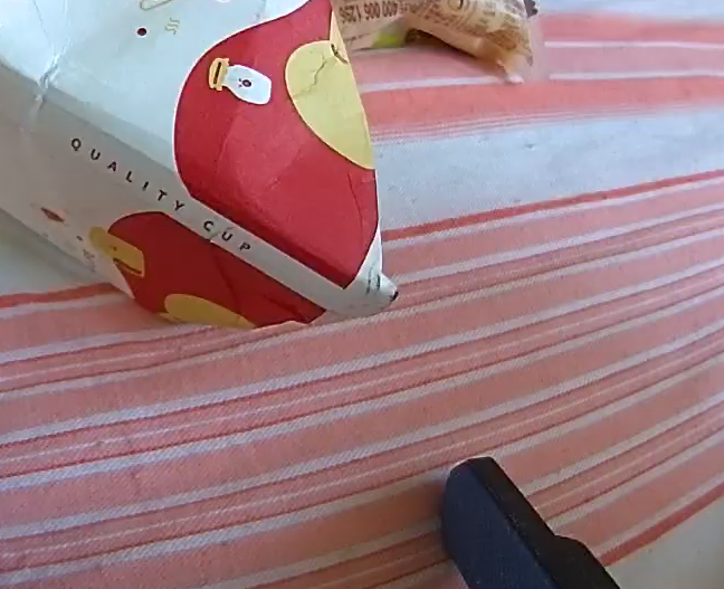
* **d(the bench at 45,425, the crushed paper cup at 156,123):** 2 inches
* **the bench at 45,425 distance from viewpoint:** 4 inches
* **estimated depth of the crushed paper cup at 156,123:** 4 inches
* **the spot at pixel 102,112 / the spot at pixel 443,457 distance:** 3 inches
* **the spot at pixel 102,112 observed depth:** 4 inches
